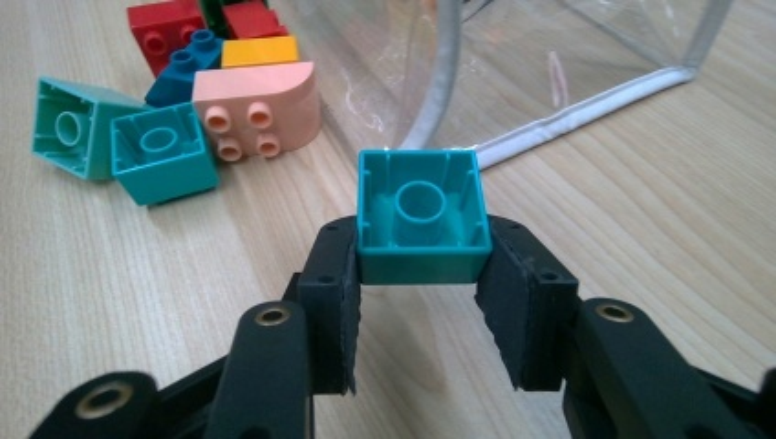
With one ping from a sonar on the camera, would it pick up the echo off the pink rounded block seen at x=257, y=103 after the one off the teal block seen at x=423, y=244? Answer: Yes
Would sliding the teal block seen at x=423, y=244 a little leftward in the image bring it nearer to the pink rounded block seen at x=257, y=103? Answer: Yes
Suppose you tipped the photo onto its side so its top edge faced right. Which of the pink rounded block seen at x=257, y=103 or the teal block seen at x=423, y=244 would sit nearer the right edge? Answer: The pink rounded block
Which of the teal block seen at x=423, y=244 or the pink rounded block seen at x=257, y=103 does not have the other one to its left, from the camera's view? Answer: The pink rounded block
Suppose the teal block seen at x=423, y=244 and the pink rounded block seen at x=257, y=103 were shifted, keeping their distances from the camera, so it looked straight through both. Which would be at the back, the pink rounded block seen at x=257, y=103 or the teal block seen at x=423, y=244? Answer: The pink rounded block
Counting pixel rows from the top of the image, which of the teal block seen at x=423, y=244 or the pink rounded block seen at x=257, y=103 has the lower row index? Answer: The pink rounded block
